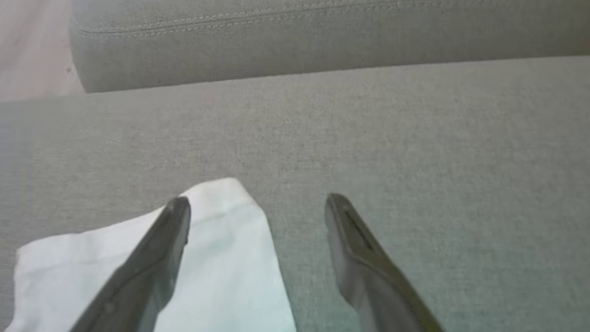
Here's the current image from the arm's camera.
| the point at x=64, y=115 vs the point at x=211, y=293 farther | the point at x=64, y=115 |
| farther object (the point at x=428, y=15 | the point at x=525, y=69) | the point at x=428, y=15 |
| the point at x=516, y=265 depth estimate | 152 millimetres |
| the point at x=150, y=166 distance from lens | 191 millimetres |
| the point at x=553, y=85 distance from lens | 214 millimetres |
| line length the point at x=516, y=265 to the point at x=150, y=166 | 188 millimetres |
